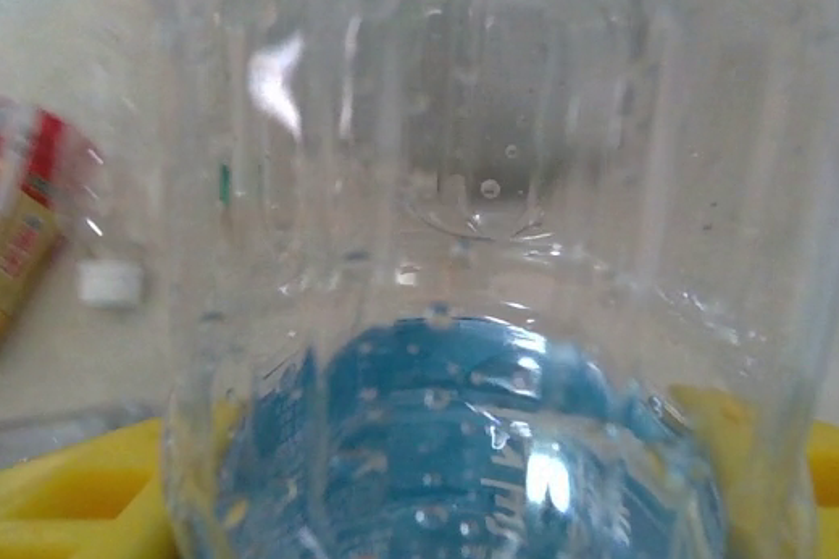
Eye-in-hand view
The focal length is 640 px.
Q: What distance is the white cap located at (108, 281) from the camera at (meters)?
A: 0.329 m.
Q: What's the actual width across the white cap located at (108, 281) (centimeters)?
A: 3.2 cm.
